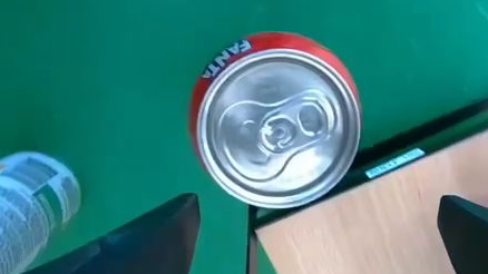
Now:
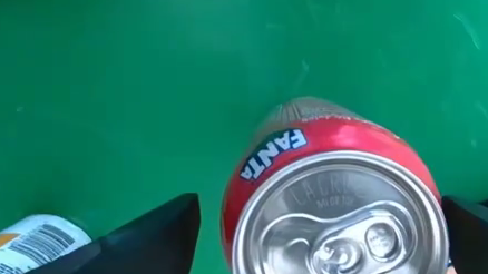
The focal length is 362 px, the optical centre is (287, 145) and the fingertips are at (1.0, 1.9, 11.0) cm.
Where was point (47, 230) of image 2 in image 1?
[32, 162]
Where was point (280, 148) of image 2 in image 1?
[231, 53]
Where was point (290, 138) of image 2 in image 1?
[239, 46]
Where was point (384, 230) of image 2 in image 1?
[312, 110]
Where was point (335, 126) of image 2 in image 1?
[274, 36]
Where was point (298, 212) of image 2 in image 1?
[247, 100]
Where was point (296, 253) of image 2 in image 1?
[247, 131]
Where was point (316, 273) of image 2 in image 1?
[263, 146]
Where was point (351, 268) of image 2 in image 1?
[288, 142]
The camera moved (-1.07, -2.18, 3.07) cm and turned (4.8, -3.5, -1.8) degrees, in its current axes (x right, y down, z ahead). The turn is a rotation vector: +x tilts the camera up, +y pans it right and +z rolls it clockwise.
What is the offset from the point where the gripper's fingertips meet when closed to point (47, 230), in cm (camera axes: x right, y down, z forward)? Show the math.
Match in image 1: (32, 162)
Lens distortion: small
With the camera's turn undone = (32, 162) rotated by (-4.8, 3.5, 1.8) degrees = (61, 184)
Disparity in y = 184 − 230 = -46 px
Pixels from centre = 184 − 145 = 39 px
Depth = (focal length × move down − pixels from centre × move ahead) ÷ disparity = (362 × (-2.18) − 39 × 3.07) ÷ (-46) = (-789.16 − 119.73) ÷ (-46) = -908.89 ÷ (-46) = 19.8 cm
Right of the camera ≈ -13.3 cm
Down from the camera ≈ 4.7 cm
Offset = (right, down, depth) − fingertips = (-13.3, 4.7, 19.8) − (1.0, 1.9, 11.0) = (-14.3, 2.8, 8.8) cm
Would the fingertips close on that exact spot? no
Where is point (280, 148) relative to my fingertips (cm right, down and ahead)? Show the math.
Match in image 1: (231, 53)
Lens distortion: small
With the camera's turn undone = (231, 53) rotated by (-4.8, 3.5, 1.8) degrees = (257, 84)
Disparity in y = 84 − 148 = -64 px
Pixels from centre = 84 − 145 = -61 px
Depth = (focal length × move down − pixels from centre × move ahead) ÷ disparity = (362 × (-2.18) − (-61) × 3.07) ÷ (-64) = (-789.16 − (-187.27)) ÷ (-64) = -601.89 ÷ (-64) = 9.4 cm
Right of the camera = (x − centre x) × depth ÷ focal length = (280 − 287) × 9.4 ÷ 362 = -0.2 cm
Down from the camera = (y − centre y) × depth ÷ focal length = (148 − 145) × 9.4 ÷ 362 = 0.1 cm
Offset = (right, down, depth) − fingertips = (-0.2, 0.1, 9.4) − (1.0, 1.9, 11.0) = (-1.2, -1.8, -1.6) cm
Would the fingertips close on that exact spot? no
